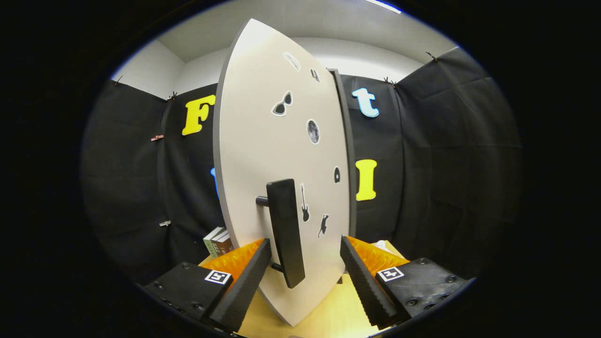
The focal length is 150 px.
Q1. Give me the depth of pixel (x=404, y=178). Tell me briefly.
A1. 107.9 cm or so.

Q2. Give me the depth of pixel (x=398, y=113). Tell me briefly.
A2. 103.9 cm or so.

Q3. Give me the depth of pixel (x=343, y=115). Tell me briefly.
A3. 42.8 cm or so.

